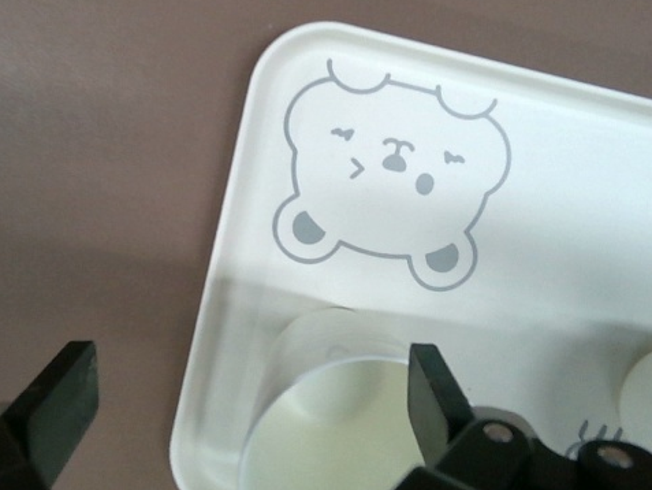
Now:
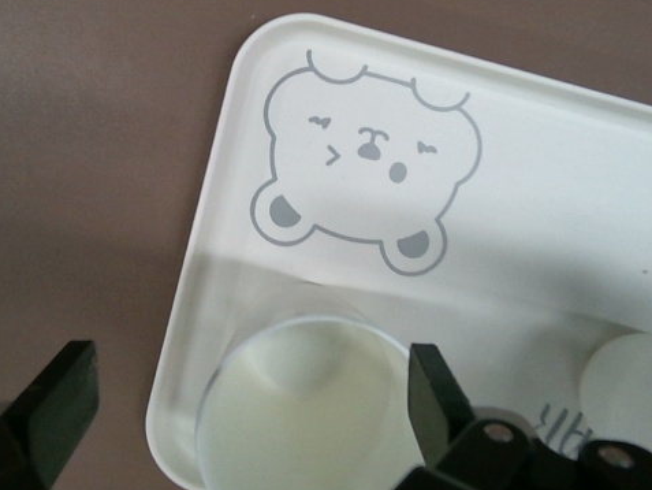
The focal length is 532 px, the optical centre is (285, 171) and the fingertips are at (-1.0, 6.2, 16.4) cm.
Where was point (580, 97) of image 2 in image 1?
[613, 101]
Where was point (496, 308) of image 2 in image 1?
[530, 322]
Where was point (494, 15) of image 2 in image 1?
[520, 18]
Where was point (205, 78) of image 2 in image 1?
[222, 91]
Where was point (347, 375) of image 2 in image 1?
[381, 402]
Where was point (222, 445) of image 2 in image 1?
[255, 472]
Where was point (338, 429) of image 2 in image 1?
[373, 457]
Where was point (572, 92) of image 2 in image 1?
[604, 96]
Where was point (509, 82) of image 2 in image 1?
[538, 88]
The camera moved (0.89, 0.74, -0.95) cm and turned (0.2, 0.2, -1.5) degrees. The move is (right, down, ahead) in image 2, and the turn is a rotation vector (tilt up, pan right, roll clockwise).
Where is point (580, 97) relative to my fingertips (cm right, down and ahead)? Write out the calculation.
Same point in image 1: (613, 101)
Lens distortion: small
Corrected for the turn = (613, 101) rotated by (-0.2, -0.2, 1.5) degrees = (612, 112)
Parallax in x = 612 − 580 = 32 px
Pixels from centre = 612 − 285 = 327 px
Depth = (focal length × move right − pixels from centre × move ahead) ÷ parallax = (532 × 0.89 − 327 × (-0.95)) ÷ 32 = (473.48 − (-310.65)) ÷ 32 = 784.13 ÷ 32 = 24.5 cm
Right of the camera = (x − centre x) × depth ÷ focal length = (580 − 285) × 24.5 ÷ 532 = 13.6 cm
Down from the camera = (y − centre y) × depth ÷ focal length = (97 − 171) × 24.5 ÷ 532 = -3.4 cm
From the fingertips = (right, down, depth) − fingertips = (13.6, -3.4, 24.5) − (-1.0, 6.2, 16.4) = (14.6, -9.6, 8.1) cm
Between the fingers? no
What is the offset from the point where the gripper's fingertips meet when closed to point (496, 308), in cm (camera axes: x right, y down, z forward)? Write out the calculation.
Same point in image 1: (530, 322)
Lens distortion: small
Corrected for the turn = (530, 322) rotated by (-0.2, -0.2, 1.5) degrees = (524, 330)
Parallax in x = 524 − 496 = 28 px
Pixels from centre = 524 − 285 = 239 px
Depth = (focal length × move right − pixels from centre × move ahead) ÷ parallax = (532 × 0.89 − 239 × (-0.95)) ÷ 28 = (473.48 − (-227.05)) ÷ 28 = 700.53 ÷ 28 = 25.0 cm
Right of the camera = (x − centre x) × depth ÷ focal length = (496 − 285) × 25.0 ÷ 532 = 9.9 cm
Down from the camera = (y − centre y) × depth ÷ focal length = (308 − 171) × 25.0 ÷ 532 = 6.4 cm
From the fingertips = (right, down, depth) − fingertips = (9.9, 6.4, 25.0) − (-1.0, 6.2, 16.4) = (10.9, 0.2, 8.6) cm
Between the fingers? no
